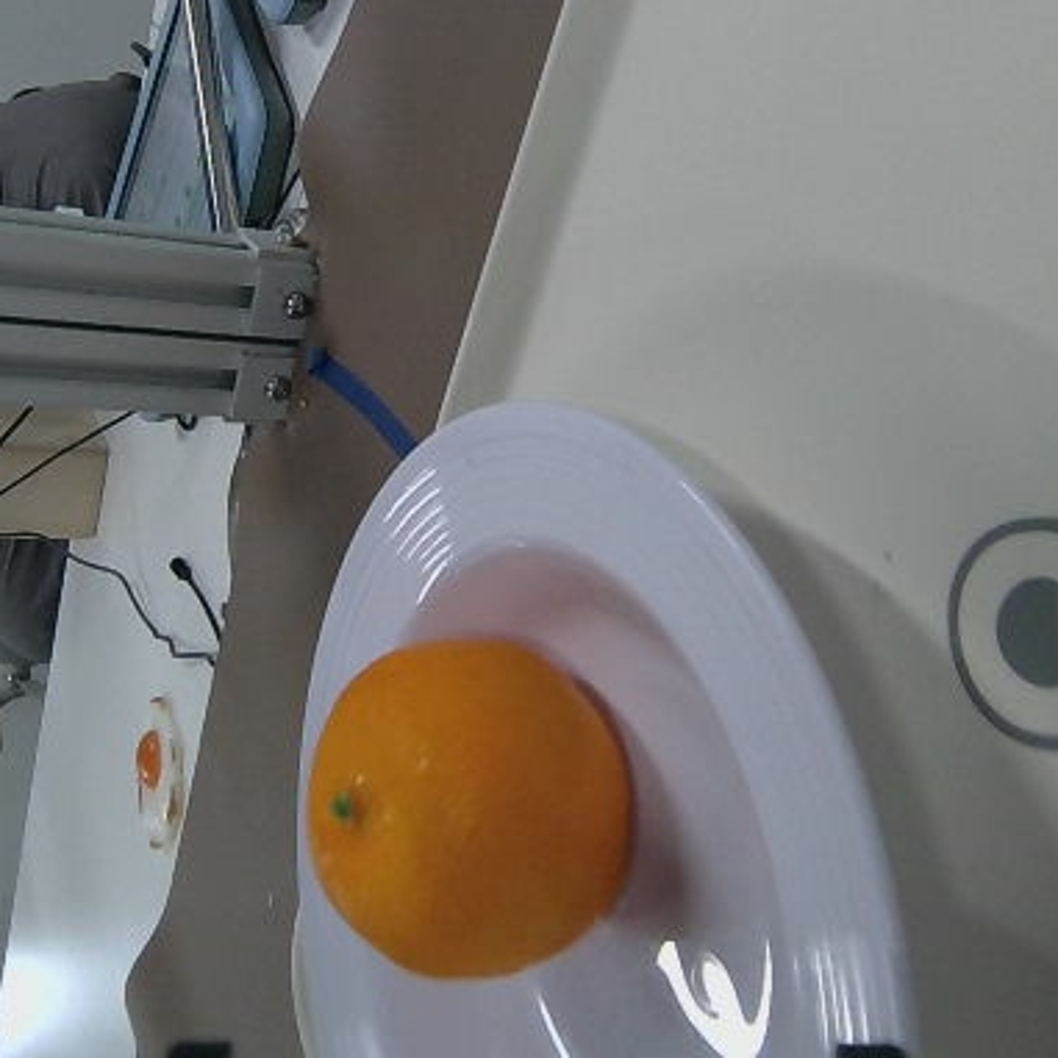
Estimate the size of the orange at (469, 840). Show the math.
Real size ≈ 6.3 cm
Edge pixels: (469, 640), (469, 976)
Size in pixels = 976 − 640 = 336 px
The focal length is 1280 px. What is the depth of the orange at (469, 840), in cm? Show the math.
Distance = focal length × real size / size in pixels = 1280 × 6.3 / 336 = 24.0 cm
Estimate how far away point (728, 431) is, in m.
0.261
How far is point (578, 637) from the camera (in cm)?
27.4
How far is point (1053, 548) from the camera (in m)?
0.194
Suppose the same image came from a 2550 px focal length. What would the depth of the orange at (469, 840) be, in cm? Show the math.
Distance = focal length × real size / size in pixels = 2550 × 6.3 / 336 = 47.8 cm
